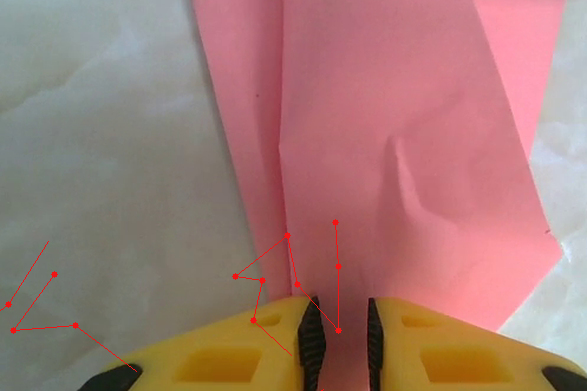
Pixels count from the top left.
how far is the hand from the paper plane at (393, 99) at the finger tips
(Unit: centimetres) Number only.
4.5
